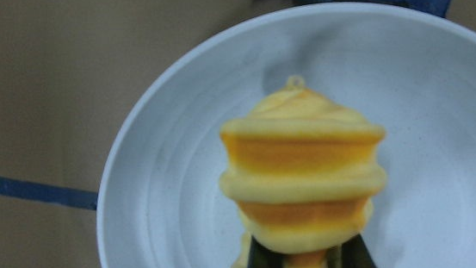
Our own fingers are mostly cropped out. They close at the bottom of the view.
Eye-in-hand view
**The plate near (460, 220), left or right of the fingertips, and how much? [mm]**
Just about 72 millimeters to the right.

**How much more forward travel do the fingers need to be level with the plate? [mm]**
23 millimeters from the fingertips.

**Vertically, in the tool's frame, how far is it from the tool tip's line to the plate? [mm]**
Target offset 6 millimeters up.

